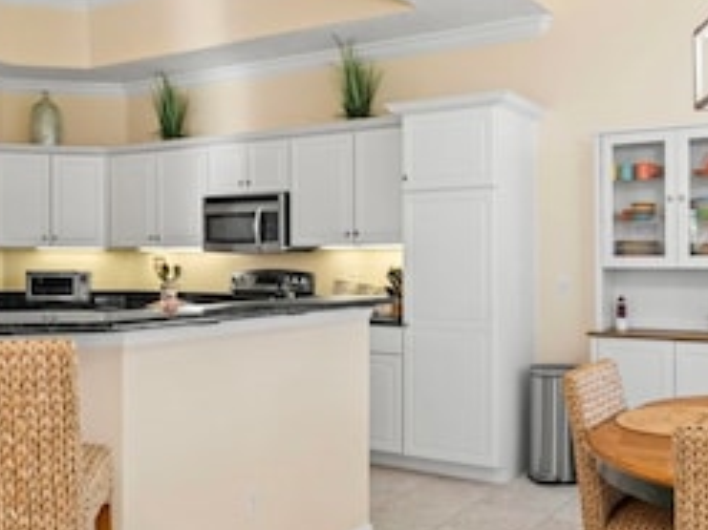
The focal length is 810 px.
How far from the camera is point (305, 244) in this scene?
5788mm

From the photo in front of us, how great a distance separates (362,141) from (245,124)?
1.29 m

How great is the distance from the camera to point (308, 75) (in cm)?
604

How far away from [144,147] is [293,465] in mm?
3937

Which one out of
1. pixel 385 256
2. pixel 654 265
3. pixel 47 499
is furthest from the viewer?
pixel 385 256

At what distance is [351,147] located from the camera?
5.52 m

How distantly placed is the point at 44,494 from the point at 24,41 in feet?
16.7

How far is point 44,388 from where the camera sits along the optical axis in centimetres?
192

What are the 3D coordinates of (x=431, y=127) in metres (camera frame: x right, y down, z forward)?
(0.48, -0.85, 4.95)

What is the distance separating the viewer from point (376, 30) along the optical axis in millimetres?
5364

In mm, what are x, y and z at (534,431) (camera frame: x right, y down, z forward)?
(1072, 976, 4807)

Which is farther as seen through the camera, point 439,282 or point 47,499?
point 439,282

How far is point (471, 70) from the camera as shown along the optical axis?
17.7 feet

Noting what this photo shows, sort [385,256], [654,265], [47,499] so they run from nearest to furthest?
[47,499] → [654,265] → [385,256]

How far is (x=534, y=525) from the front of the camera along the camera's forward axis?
13.2 ft

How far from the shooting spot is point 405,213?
506cm

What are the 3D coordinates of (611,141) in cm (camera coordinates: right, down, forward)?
(153, -73, 475)

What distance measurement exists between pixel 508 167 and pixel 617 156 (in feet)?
2.15

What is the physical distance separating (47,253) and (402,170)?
11.3 ft

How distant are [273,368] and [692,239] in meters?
2.68

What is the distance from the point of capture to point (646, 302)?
4.90 meters

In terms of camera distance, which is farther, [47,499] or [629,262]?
[629,262]

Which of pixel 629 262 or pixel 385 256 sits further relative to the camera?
pixel 385 256
